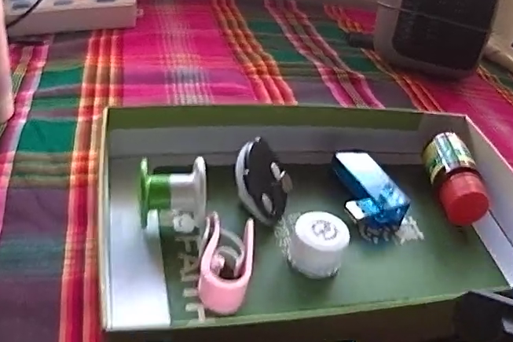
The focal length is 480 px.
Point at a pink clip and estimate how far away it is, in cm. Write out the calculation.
Pixel: (224, 266)
Opposite edges: (201, 261), (252, 268)
Span in pixels = √((252 − 201)² + (268 − 261)²) = 51 px
True span ≈ 2.2 cm
Distance = focal length × true span ÷ span in pixels = 480 × 2.2 ÷ 51 = 20.7 cm
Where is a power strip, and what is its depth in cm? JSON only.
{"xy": [106, 4], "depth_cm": 40.7}
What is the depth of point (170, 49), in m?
0.400
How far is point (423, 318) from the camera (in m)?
0.194
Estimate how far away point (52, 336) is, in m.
0.190
